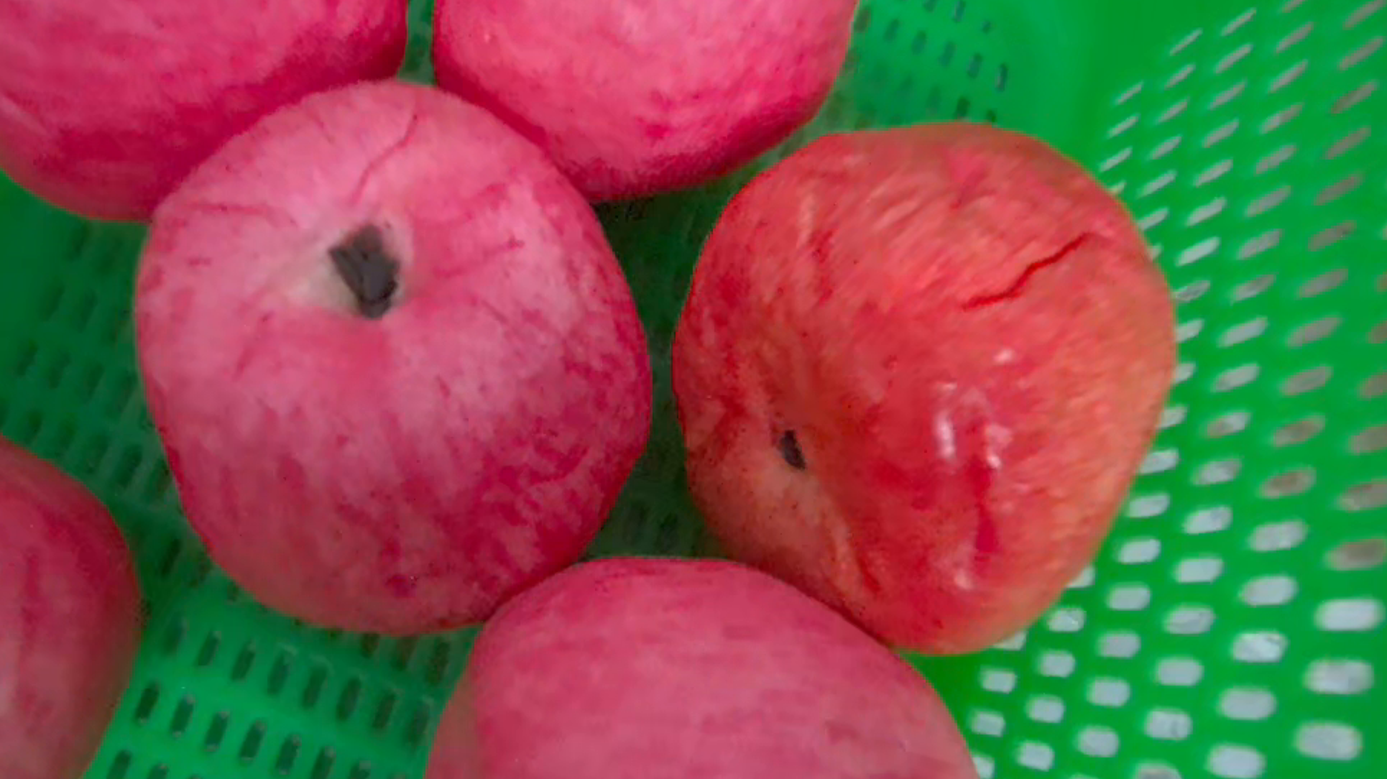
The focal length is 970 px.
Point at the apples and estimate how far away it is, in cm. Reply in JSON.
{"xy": [393, 362], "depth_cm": 12.3}
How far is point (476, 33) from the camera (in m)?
0.15
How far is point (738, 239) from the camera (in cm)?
14.1
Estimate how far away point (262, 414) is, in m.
0.12
